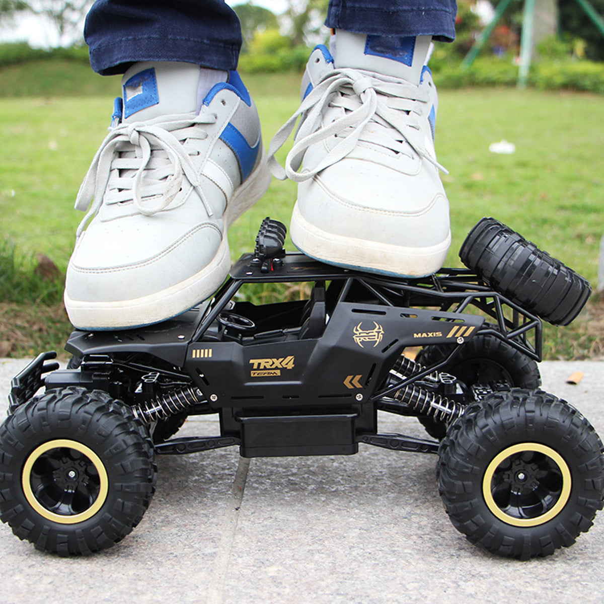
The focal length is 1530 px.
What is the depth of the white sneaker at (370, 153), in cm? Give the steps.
Edges: (358, 34), (358, 270)
Physical size across the view ≈ 15.2 cm
Size in pixels = 270 - 34 = 236 px
Depth = focal length * physical size / size in pixels = 1530 * 15.2 / 236 = 98.5 cm
